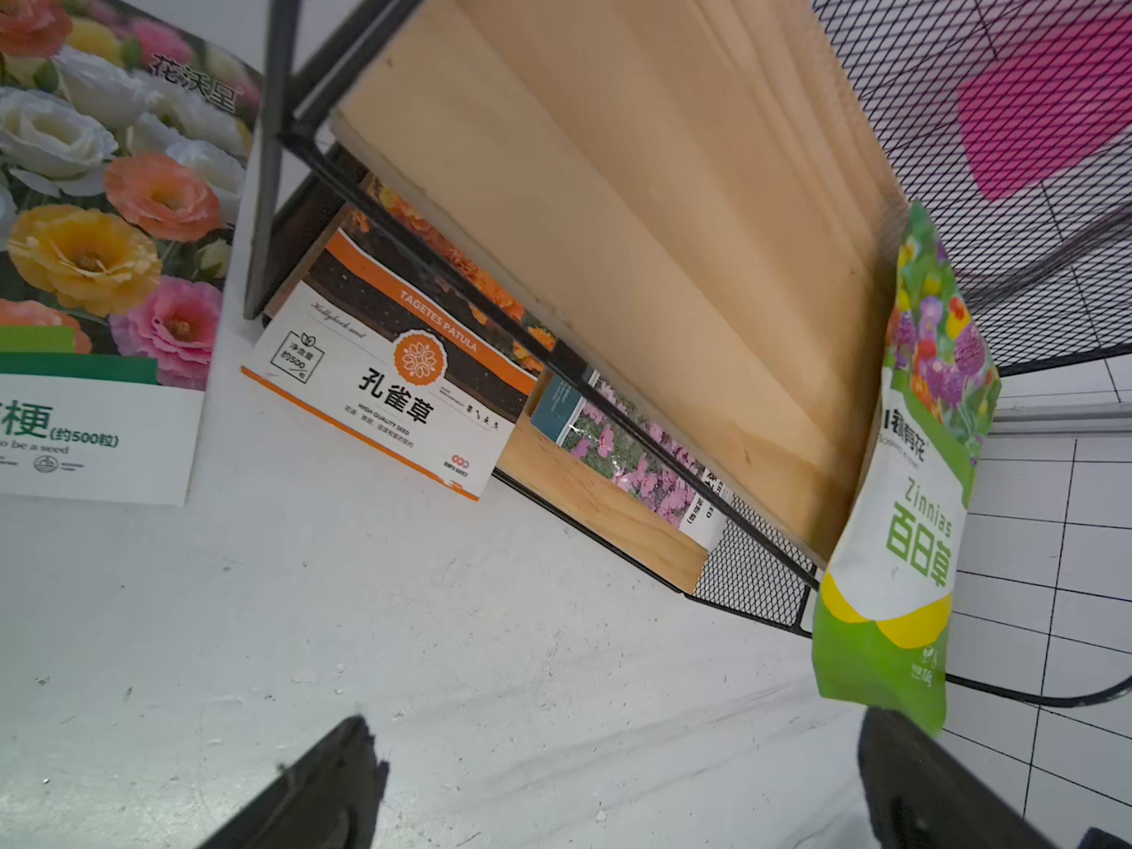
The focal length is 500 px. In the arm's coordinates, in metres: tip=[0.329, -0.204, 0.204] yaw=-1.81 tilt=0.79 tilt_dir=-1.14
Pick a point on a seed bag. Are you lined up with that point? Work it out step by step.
Seed bag: at (884, 607)
Going straight down, the gripper lands at: (356, 556)
Offset right in the picture ~ 0.129 m
Offset up in the picture ~ -0.004 m
Picture right, in the arm's axes = (cos(yaw), sin(yaw)) = (cos(-1.81), sin(-1.81)) = (-0.237, -0.972)
Picture up, in the arm's axes = (-sin(yaw), cos(yaw)) = (0.972, -0.237)
Move = offset right * picture right + offset up * picture up = 0.129 * (-0.237, -0.972) + (-0.004) * (0.972, -0.237) = (-0.034, -0.124) m
Target = tip + move = (0.329, -0.204) + (-0.034, -0.124) = (0.295, -0.328) m
Distance to move = sqrt((-0.034)**2 + (-0.124)**2) = 0.129 m
Lined up (within 0.02 m)? 0.129 >= 0.02, so no
